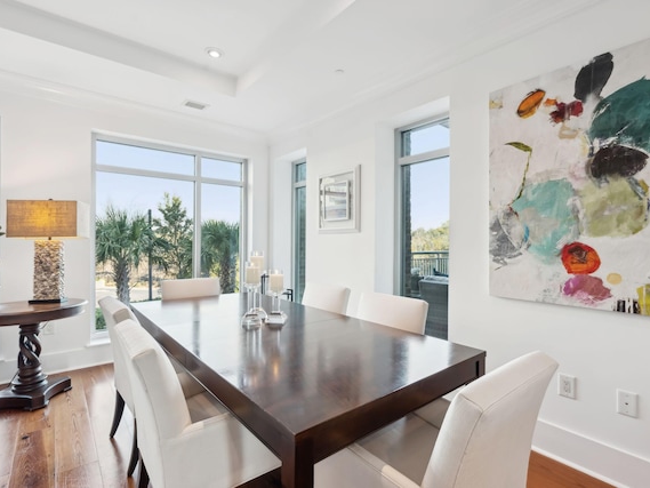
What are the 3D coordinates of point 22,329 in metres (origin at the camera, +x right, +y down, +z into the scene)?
(-2.31, 0.65, 2.66)

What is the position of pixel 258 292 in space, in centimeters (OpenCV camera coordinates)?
(-39, 28, 204)

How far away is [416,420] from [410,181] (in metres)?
2.27

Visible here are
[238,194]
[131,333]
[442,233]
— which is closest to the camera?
[131,333]

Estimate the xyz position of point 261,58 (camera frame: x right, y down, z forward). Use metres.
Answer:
(-0.54, -1.56, 2.92)

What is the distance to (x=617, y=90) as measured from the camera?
1753 mm

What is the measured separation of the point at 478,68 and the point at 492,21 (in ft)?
0.93

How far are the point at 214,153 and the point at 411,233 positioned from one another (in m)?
2.74

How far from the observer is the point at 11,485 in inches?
69.6

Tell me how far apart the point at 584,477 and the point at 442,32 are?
278cm

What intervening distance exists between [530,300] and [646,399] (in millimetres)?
672

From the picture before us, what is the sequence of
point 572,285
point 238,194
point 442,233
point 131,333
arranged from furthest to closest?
point 238,194, point 442,233, point 572,285, point 131,333

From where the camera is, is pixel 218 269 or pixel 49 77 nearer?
pixel 49 77

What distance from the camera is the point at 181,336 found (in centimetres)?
164

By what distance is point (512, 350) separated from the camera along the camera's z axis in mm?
2199

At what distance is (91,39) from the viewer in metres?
2.60

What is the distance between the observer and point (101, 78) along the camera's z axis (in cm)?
300

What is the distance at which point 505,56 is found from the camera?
2248mm

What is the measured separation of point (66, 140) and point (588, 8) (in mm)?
4204

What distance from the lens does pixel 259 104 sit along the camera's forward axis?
11.7 ft

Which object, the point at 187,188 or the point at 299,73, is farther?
the point at 187,188

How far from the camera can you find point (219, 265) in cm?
450
